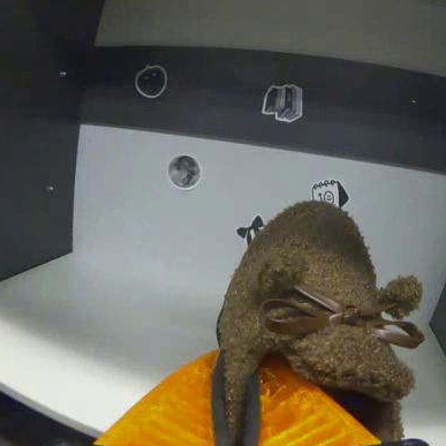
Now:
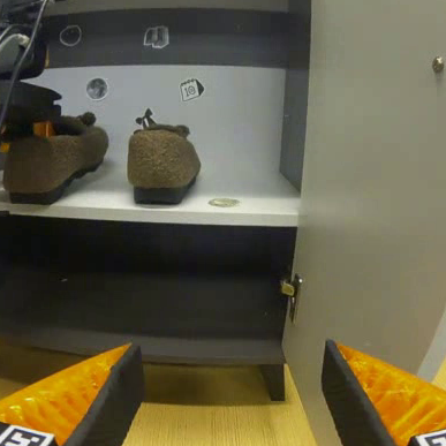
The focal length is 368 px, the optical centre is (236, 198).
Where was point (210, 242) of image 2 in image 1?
hidden
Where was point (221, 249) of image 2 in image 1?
hidden
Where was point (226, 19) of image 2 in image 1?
[396, 86]
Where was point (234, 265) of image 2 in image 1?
hidden
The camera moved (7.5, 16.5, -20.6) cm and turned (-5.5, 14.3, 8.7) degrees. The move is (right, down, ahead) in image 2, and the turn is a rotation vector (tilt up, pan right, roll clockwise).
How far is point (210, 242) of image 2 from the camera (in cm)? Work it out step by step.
In image 1: hidden, so can't triangulate
Depth ≈ 64.3 cm
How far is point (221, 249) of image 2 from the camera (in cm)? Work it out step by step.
In image 1: hidden, so can't triangulate
Depth ≈ 64.7 cm
